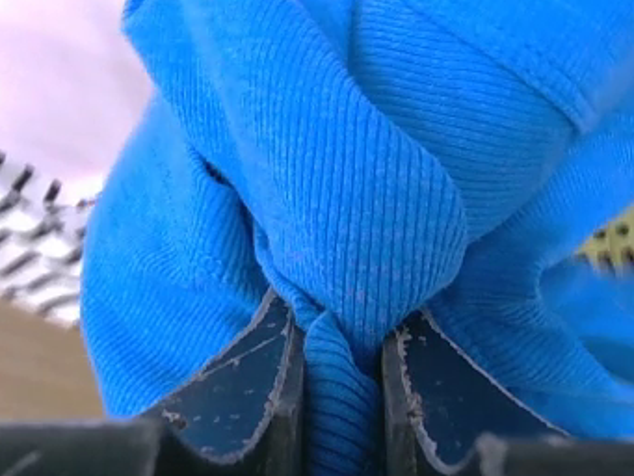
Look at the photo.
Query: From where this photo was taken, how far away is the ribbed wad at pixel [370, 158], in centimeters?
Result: 11.1 centimeters.
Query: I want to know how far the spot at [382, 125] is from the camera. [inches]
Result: 4.4 inches.
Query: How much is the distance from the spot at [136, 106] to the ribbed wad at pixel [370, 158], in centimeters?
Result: 53.0 centimeters.
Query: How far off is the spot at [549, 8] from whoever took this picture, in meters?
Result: 0.129 meters.
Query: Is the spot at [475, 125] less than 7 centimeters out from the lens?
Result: No.
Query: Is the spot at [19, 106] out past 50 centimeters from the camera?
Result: Yes.
